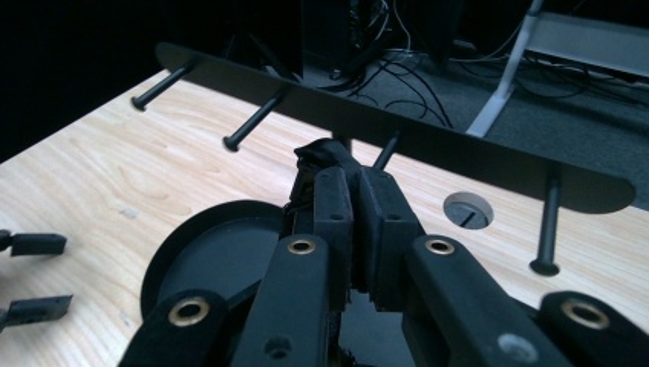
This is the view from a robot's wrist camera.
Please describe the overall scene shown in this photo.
A black robotic gripper reaches over a light wood-grain tabletop, with a dark, shallow dish beneath it and a long black rack with protruding pegs just beyond it. The tips of another dark device are visible at the left edge. In the background, cables lie on a dark floor near a pale metal frame.
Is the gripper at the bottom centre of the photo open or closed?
Closed or nearly closed.
How far off is the tray at (207, 253) from point (293, 156)? A rough figure will do.
0.16 meters
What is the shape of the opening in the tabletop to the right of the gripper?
Round.
